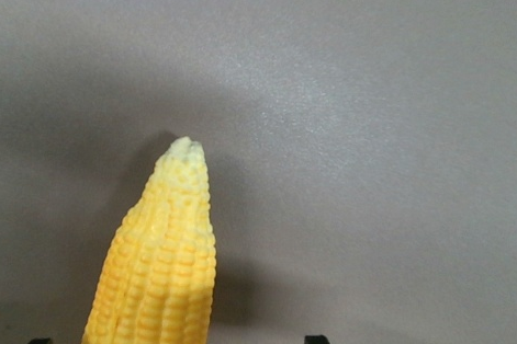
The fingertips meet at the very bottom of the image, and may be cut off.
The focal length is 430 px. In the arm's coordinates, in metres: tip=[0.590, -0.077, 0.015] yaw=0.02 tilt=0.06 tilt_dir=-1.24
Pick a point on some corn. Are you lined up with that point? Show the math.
Corn: pixel (148, 306)
Where the gripper would land: (181, 342)
Gap right in the picture ≈ -0.008 m
Gap up in the picture ≈ 0.028 m
Picture right, in the arm's axes = (cos(yaw), sin(yaw)) = (cos(0.02), sin(0.02)) = (1.000, 0.020)
Picture up, in the arm's axes = (-sin(yaw), cos(yaw)) = (-0.020, 1.000)
Move = gap right × picture right + gap up × picture up = -0.008 × (1.000, 0.020) + 0.028 × (-0.020, 1.000) = (-0.009, 0.028) m
Target = tip + move = (0.590, -0.077) + (-0.009, 0.028) = (0.581, -0.049) m
Distance to move = √((-0.009)² + 0.028²) = 0.029 m
Lined up (within 0.02 m)? 0.029 ≥ 0.02, so no
